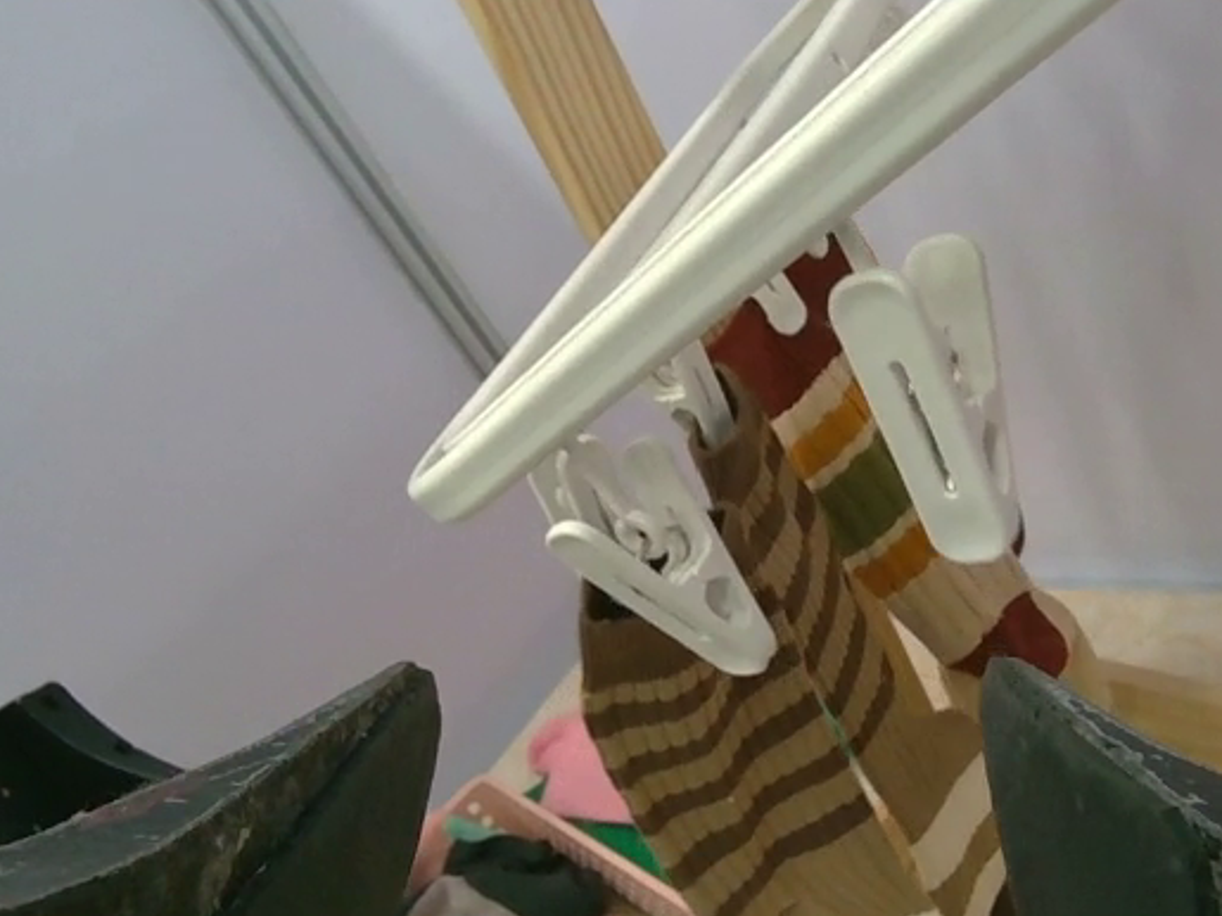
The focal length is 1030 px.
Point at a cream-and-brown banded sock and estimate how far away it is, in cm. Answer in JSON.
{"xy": [717, 746], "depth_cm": 31.2}
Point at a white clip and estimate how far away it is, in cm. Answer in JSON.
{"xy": [634, 535], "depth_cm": 21.5}
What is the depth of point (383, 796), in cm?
12.2
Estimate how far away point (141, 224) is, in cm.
77.0
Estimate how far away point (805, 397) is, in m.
0.394
